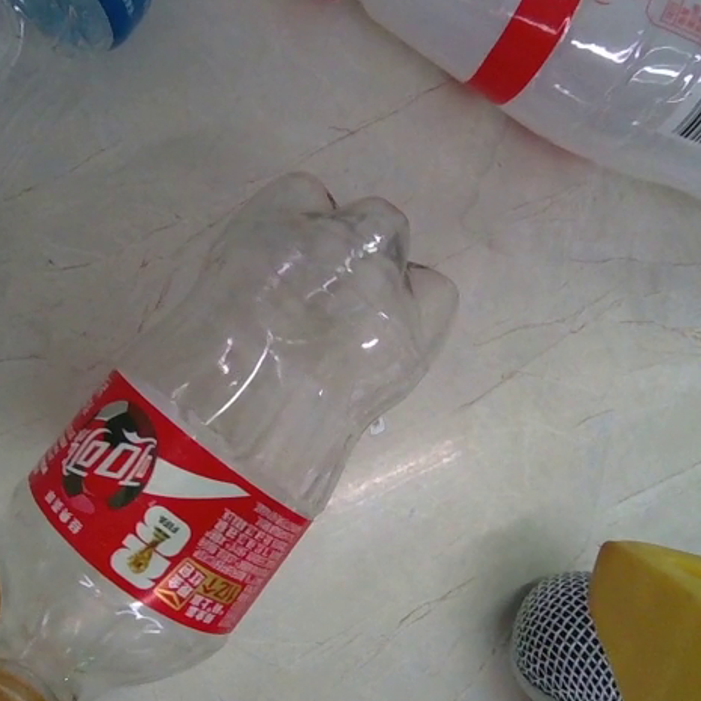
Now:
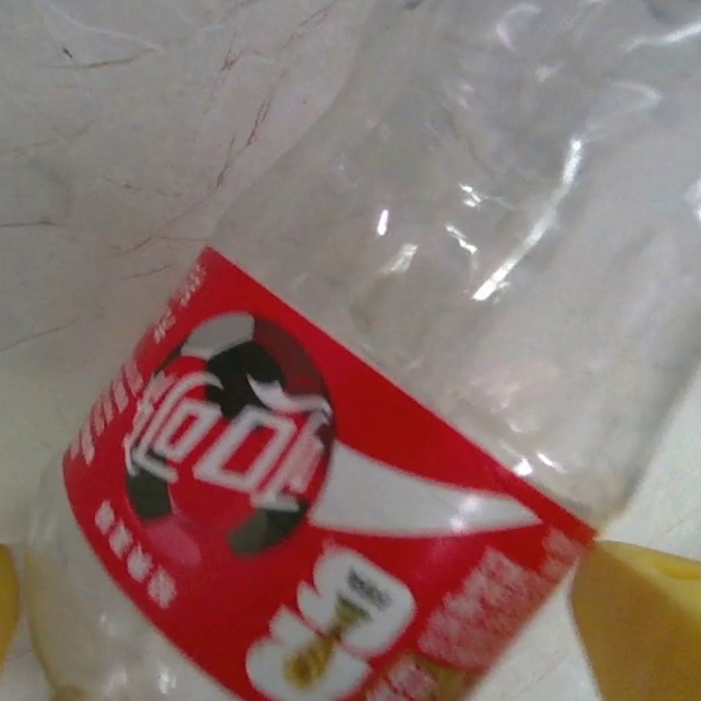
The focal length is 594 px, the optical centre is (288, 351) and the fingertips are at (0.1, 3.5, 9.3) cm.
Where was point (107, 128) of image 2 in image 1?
[73, 302]
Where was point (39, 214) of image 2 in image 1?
[30, 352]
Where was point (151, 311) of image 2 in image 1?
[83, 401]
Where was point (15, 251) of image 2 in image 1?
[15, 374]
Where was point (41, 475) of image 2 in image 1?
[14, 491]
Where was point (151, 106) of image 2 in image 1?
[99, 289]
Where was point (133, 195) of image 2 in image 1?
[87, 339]
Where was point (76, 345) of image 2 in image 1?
[48, 430]
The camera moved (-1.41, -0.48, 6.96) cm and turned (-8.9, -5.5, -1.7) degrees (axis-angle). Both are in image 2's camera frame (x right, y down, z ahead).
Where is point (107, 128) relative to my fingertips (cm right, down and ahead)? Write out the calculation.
Same point in image 1: (73, 302)
Lens distortion: small
Without the rotation = (73, 302) rotated by (8.9, 5.5, 1.7) degrees = (134, 204)
Disparity in y = 204 - 128 = 76 px
Pixels from centre = 204 - 351 = -147 px
Depth = (focal length · move down - pixels from centre · move ahead) / disparity = (594 · (-0.48) - (-147) · 6.96) / 76 = (-285.12 - (-1023.12)) / 76 = 738 / 76 = 9.7 cm
Right of the camera = (x - centre x) · depth / focal length = (107 - 288) · 9.7 / 594 = -3.0 cm
Down from the camera = (y - centre y) · depth / focal length = (128 - 351) · 9.7 / 594 = -3.6 cm
Offset = (right, down, depth) - fingertips = (-3.0, -3.6, 9.7) - (0.1, 3.5, 9.3) = (-3.1, -7.1, 0.4) cm
Would closing now pinch that exact spot? no
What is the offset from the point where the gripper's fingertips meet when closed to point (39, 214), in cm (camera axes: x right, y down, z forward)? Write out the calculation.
Same point in image 1: (30, 352)
Lens distortion: small
Without the rotation = (30, 352) rotated by (8.9, 5.5, 1.7) degrees = (94, 254)
Disparity in x = 94 - 39 = 55 px
Pixels from centre = 94 - 288 = -194 px
Depth = (focal length · move right - pixels from centre · move ahead) / disparity = (594 · (-1.41) - (-194) · 6.96) / 55 = (-837.54 - (-1350.24)) / 55 = 512.7 / 55 = 9.3 cm
Right of the camera = (x - centre x) · depth / focal length = (39 - 288) · 9.3 / 594 = -3.9 cm
Down from the camera = (y - centre y) · depth / focal length = (214 - 351) · 9.3 / 594 = -2.1 cm
Offset = (right, down, depth) - fingertips = (-3.9, -2.1, 9.3) - (0.1, 3.5, 9.3) = (-4.0, -5.6, 0.0) cm
Would closing now pinch that exact spot? no
